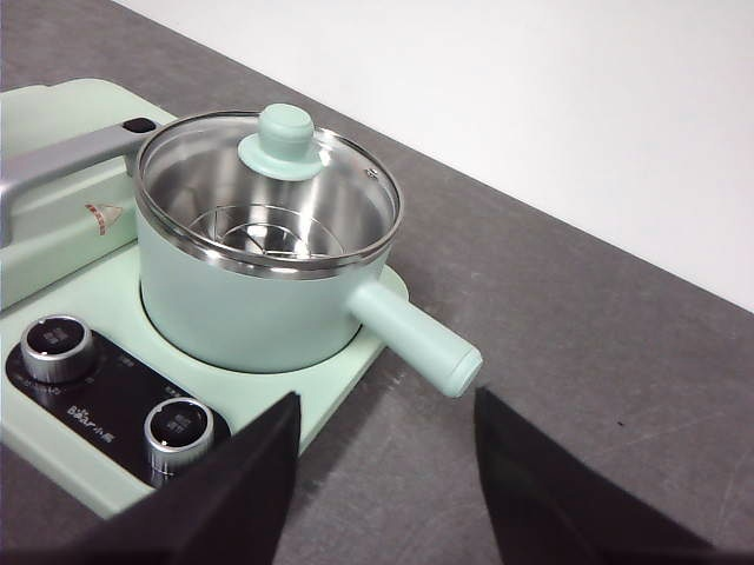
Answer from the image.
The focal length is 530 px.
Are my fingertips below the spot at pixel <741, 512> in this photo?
No.

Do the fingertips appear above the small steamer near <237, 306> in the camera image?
No.

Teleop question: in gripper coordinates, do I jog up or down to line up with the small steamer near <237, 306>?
You'd move down.

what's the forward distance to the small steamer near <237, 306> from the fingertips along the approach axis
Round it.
About 16 centimetres along the axis.

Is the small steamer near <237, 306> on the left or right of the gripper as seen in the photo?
Easy: left.

